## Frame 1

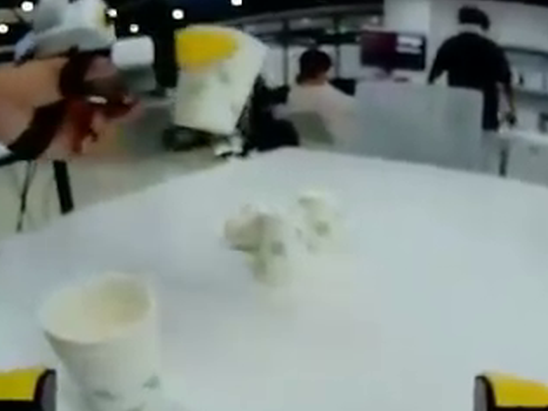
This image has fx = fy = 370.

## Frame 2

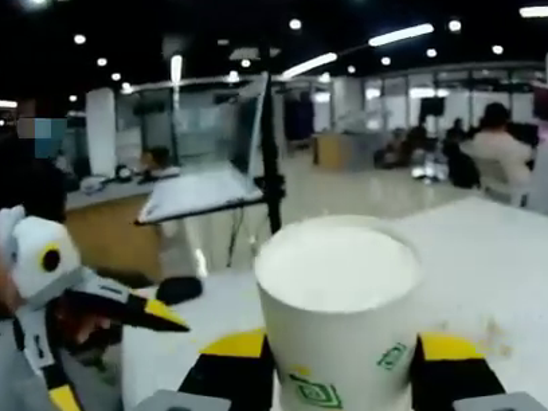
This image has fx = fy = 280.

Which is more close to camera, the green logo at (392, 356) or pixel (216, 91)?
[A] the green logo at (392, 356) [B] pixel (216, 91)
A
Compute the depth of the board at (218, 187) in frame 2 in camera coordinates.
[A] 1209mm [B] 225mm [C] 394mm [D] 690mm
D
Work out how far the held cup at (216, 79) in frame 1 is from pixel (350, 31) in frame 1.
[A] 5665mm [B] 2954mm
A
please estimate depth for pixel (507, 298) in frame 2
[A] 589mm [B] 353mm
B
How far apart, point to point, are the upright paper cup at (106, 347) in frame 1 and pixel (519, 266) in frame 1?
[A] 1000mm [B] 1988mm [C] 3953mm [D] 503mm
D
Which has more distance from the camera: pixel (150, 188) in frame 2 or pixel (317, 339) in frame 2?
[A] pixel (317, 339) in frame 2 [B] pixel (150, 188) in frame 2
B
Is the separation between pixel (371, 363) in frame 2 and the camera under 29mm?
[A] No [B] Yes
A
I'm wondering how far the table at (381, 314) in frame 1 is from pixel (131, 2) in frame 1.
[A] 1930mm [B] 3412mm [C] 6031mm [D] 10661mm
C
